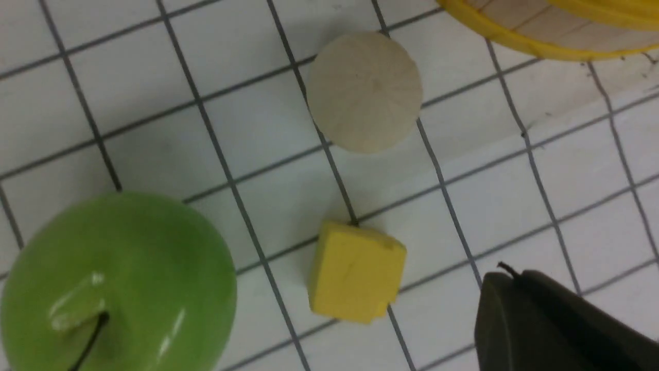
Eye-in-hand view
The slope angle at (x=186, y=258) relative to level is 33 degrees.
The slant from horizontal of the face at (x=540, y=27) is 86 degrees.
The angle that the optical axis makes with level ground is 83 degrees.
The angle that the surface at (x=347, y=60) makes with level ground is 17 degrees.
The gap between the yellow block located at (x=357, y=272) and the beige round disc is 3.3 centimeters.
